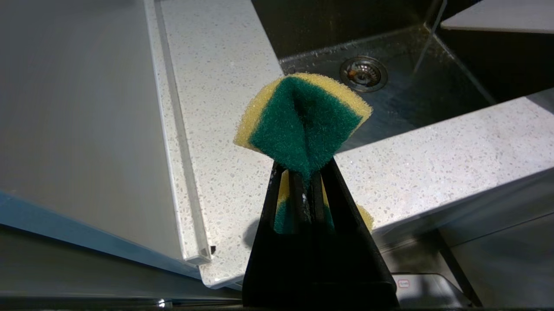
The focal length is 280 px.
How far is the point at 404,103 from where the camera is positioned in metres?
0.663

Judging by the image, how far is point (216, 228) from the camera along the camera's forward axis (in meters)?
0.311

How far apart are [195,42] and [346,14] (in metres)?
0.406

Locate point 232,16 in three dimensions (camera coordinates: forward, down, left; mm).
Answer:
(487, -248, 78)

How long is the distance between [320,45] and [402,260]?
30.45 inches

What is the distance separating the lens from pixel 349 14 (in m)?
0.677

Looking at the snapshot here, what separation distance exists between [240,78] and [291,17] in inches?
12.34

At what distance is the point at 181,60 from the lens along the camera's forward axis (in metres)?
0.434

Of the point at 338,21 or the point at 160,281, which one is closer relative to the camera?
the point at 160,281

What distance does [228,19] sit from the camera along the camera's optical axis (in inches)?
19.02

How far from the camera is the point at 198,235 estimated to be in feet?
0.901

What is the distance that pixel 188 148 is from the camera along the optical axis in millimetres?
351

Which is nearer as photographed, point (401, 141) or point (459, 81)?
point (401, 141)

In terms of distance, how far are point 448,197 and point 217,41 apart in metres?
0.400

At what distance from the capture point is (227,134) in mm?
366

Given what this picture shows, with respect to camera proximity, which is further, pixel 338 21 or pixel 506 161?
pixel 338 21

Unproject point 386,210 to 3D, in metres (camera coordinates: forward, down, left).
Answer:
(0.313, 0.057, -0.121)

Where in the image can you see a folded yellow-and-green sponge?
[303,116]
